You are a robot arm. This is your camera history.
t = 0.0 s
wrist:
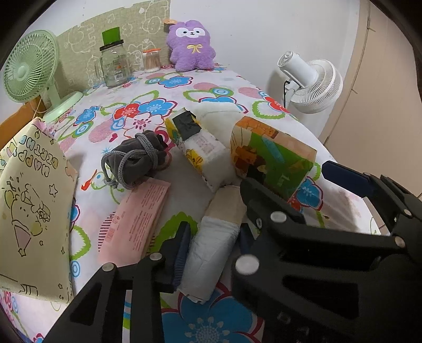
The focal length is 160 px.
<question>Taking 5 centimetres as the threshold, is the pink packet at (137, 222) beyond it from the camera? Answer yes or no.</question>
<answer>Yes.</answer>
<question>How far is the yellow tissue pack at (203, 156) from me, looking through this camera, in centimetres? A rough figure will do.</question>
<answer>11 centimetres.</answer>
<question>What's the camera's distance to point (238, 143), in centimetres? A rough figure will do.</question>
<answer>13 centimetres.</answer>
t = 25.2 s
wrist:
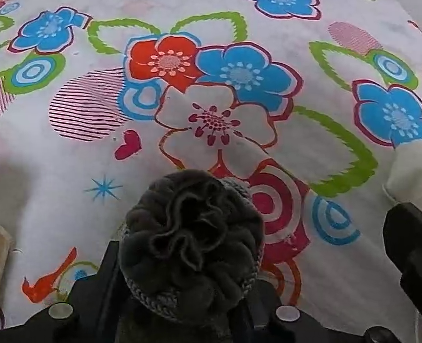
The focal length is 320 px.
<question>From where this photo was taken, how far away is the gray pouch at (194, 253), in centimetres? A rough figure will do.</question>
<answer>7 centimetres.</answer>
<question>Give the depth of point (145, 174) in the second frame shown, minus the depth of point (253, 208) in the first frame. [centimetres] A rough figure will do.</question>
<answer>7 centimetres.</answer>
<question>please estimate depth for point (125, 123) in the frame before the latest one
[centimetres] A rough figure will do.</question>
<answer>21 centimetres.</answer>
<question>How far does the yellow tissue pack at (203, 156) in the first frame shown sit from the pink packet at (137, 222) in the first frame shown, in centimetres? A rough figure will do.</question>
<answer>7 centimetres.</answer>
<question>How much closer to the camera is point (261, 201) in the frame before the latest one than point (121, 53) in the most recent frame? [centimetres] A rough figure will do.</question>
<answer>12 centimetres.</answer>
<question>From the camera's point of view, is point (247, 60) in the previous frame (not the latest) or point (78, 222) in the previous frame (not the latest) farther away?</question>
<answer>Point (247, 60) in the previous frame (not the latest).</answer>
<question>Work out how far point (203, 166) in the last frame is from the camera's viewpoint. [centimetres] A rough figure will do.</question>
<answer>16 centimetres.</answer>
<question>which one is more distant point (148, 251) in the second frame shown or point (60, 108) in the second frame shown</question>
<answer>Point (60, 108) in the second frame shown.</answer>
